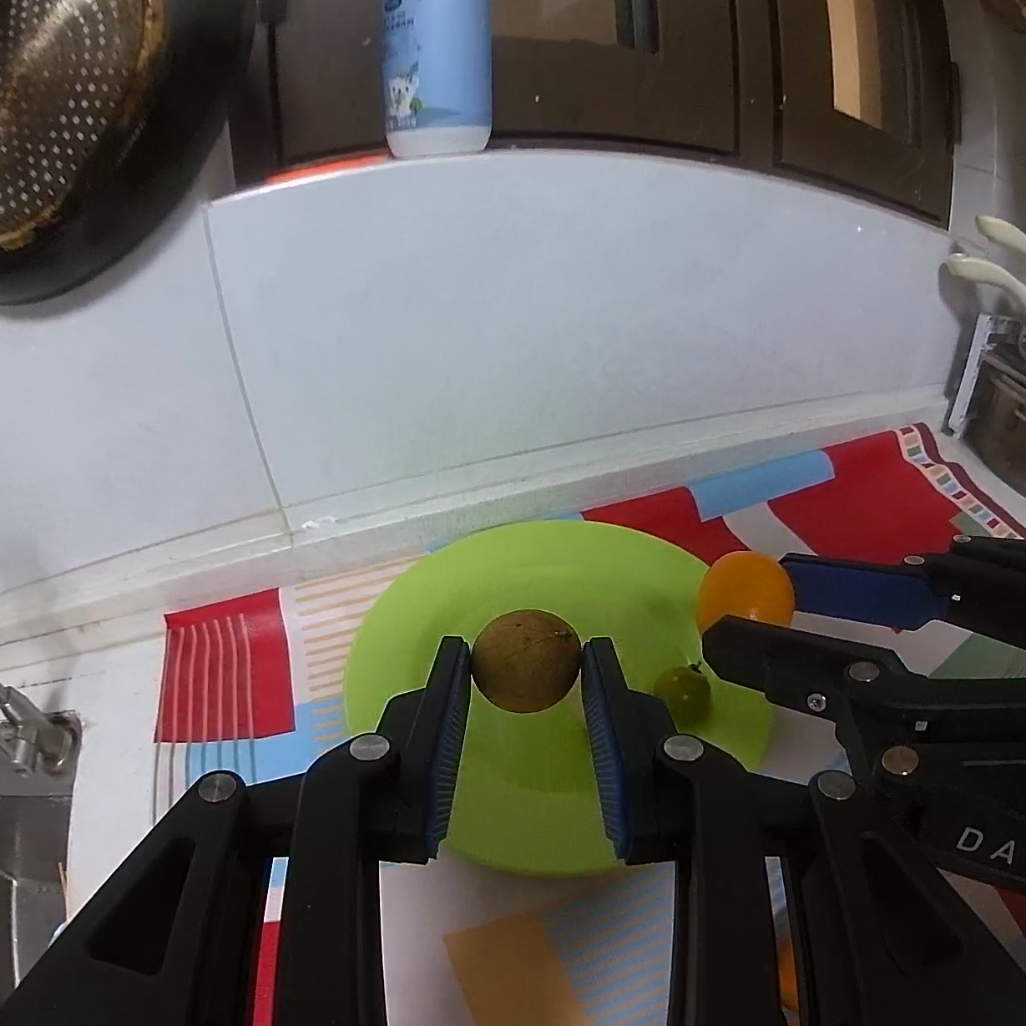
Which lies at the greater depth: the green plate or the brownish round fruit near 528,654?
The green plate
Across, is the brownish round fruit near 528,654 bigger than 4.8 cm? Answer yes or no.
No
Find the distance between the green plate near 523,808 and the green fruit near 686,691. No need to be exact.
~9 cm
